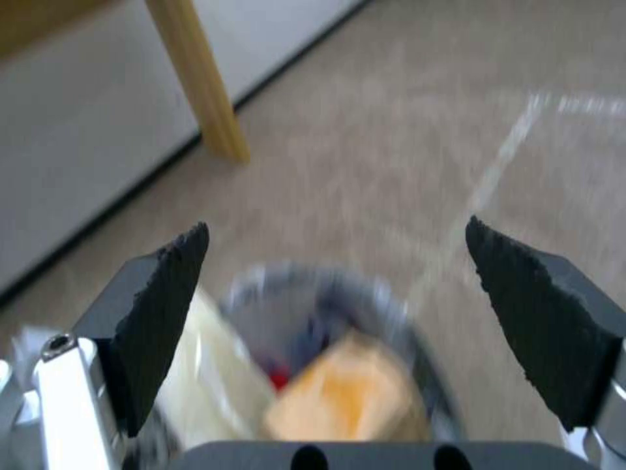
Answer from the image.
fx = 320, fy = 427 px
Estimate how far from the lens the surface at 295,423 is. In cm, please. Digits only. 24.2
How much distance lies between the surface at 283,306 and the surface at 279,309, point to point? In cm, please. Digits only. 0.5
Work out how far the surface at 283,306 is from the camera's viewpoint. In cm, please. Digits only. 30.5
